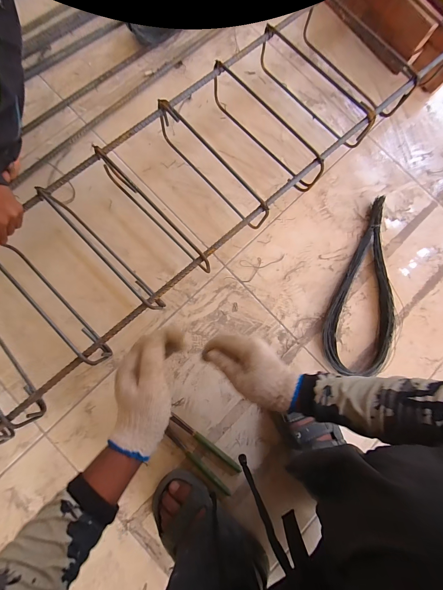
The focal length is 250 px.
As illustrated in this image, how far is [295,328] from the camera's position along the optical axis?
0.565 m

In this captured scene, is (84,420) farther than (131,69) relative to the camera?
No

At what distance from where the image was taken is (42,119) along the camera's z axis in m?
0.609

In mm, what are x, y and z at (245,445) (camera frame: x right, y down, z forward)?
(51, 316, 524)

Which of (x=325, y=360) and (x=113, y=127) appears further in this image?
(x=113, y=127)

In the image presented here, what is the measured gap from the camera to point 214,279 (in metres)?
0.569

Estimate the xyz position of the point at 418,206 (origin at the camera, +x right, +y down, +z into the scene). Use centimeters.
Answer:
(48.3, -21.6, 61.4)

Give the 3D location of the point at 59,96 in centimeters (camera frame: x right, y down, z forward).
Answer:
(-40.2, -49.1, 62.1)

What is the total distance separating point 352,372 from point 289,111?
65.8 centimetres

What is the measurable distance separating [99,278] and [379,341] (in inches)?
25.11

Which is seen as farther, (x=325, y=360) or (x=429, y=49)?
(x=429, y=49)

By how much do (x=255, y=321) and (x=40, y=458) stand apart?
1.679 feet

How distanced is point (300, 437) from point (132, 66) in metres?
0.934

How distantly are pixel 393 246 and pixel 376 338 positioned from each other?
22.8 cm

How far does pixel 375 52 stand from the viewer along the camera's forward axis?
68.1 cm

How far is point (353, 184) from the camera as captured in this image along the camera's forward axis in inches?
24.28

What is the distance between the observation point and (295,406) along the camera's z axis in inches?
12.77

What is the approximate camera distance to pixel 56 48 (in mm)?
633

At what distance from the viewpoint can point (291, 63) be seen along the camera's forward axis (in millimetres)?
665

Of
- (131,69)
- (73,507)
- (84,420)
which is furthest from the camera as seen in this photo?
(131,69)

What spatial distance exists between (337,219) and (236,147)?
30.6cm

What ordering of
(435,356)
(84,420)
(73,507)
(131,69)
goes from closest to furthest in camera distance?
1. (73,507)
2. (84,420)
3. (435,356)
4. (131,69)

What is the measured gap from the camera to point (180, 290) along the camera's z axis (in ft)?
1.849
